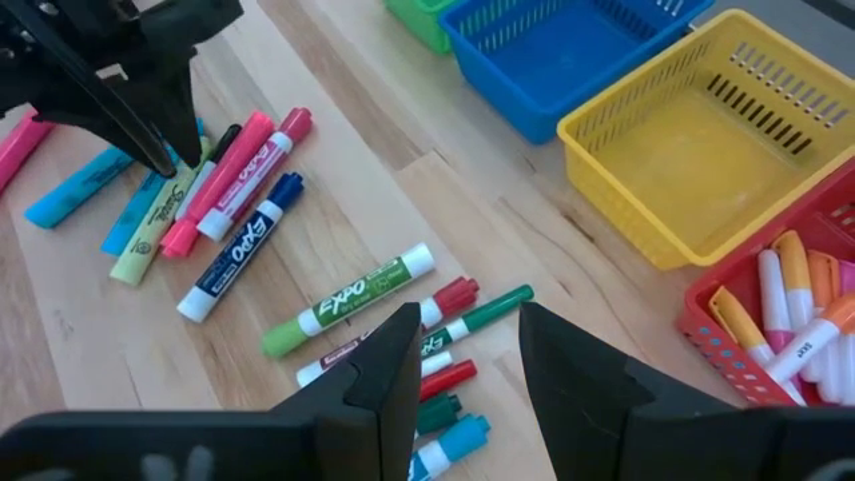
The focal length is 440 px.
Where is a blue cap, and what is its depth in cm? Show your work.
Position in the image: (464, 438)
Edges: (442, 449), (488, 422)
Apparent size = √((488 - 442)² + (449 - 422)²) = 53 px
Real size ≈ 2.9 cm
Depth = focal length × real size / apparent size = 440 × 2.9 / 53 = 24.1 cm
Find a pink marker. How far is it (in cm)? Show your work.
Position in the image: (295, 127)
Edges: (207, 234), (308, 109)
Apparent size = √((308 - 207)² + (234 - 109)²) = 161 px
Real size ≈ 11.8 cm
Depth = focal length × real size / apparent size = 440 × 11.8 / 161 = 32.2 cm
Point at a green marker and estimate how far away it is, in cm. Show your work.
Position in the image: (410, 265)
Edges: (262, 350), (430, 254)
Apparent size = √((430 - 262)² + (350 - 254)²) = 193 px
Real size ≈ 11.9 cm
Depth = focal length × real size / apparent size = 440 × 11.9 / 193 = 27.1 cm
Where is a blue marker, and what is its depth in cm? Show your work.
Position in the image: (230, 262)
Edges: (187, 316), (297, 175)
Apparent size = √((297 - 187)² + (316 - 175)²) = 179 px
Real size ≈ 11.9 cm
Depth = focal length × real size / apparent size = 440 × 11.9 / 179 = 29.3 cm
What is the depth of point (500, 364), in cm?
26.3
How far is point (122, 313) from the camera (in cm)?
30.0
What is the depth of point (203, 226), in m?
0.302
